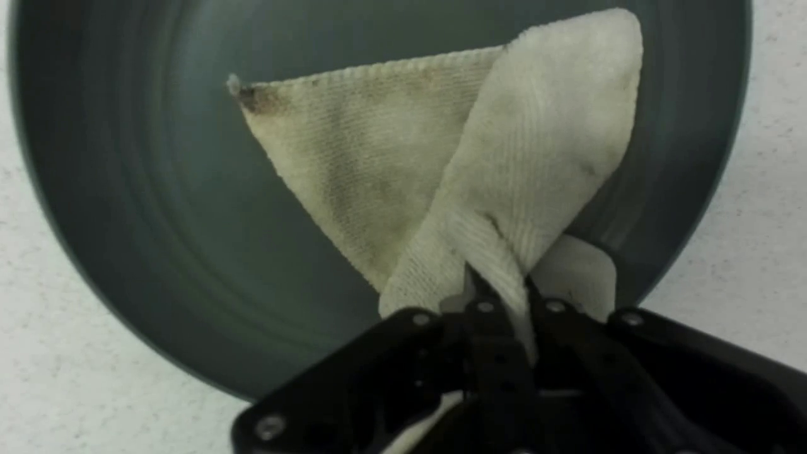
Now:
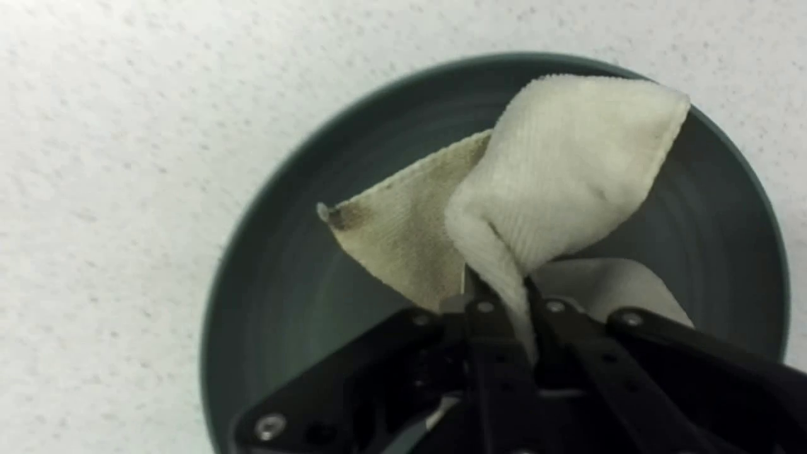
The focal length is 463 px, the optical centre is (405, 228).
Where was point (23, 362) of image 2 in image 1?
out of view
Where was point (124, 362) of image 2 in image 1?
out of view
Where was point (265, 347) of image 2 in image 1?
[125, 129]
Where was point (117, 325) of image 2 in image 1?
out of view
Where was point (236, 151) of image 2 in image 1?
out of view
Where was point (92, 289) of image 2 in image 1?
out of view
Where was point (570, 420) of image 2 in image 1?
on the gripper
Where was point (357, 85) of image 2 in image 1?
out of view
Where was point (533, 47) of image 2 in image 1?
out of view
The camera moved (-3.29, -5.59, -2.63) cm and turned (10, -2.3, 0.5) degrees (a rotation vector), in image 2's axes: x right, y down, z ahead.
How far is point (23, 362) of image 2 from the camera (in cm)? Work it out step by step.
Same point in image 1: out of view, so can't triangulate
Estimated depth ≈ 20.0 cm
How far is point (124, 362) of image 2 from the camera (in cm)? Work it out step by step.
Same point in image 1: out of view, so can't triangulate
Estimated depth ≈ 20.6 cm
